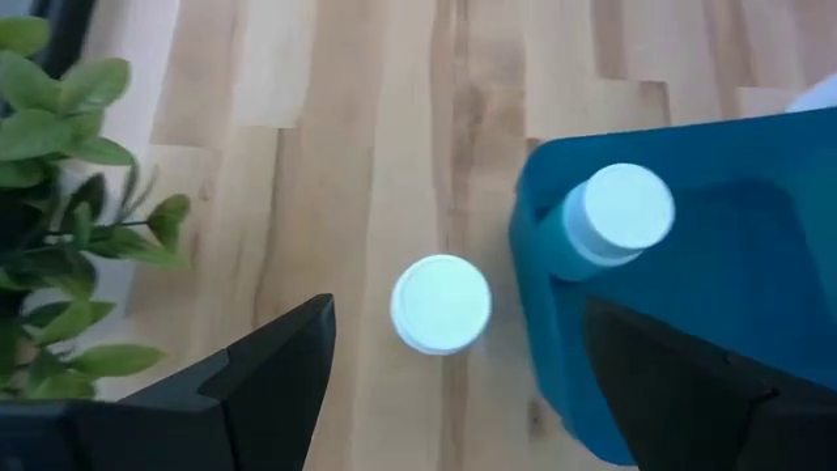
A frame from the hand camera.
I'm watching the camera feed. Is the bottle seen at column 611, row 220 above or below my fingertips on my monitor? In the camera image, the bottle seen at column 611, row 220 is above the fingertips.
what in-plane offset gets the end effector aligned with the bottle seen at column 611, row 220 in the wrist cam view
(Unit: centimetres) 6.3 centimetres right and 0.7 centimetres up in the gripper's own frame.
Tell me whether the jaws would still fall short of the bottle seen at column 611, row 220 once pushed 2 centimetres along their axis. yes
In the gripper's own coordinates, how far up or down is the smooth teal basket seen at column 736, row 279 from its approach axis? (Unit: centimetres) The gripper's vertical error to the smooth teal basket seen at column 736, row 279, expressed in its own frame, is 4.5 centimetres down.
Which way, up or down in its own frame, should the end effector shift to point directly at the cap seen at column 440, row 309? To aim directly at the cap seen at column 440, row 309, the end effector must shift, in its own frame, down.
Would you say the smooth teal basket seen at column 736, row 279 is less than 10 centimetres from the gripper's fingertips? no
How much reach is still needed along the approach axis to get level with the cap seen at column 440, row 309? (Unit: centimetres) Approx. 4.1 centimetres.
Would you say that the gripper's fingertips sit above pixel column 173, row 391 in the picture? Yes.
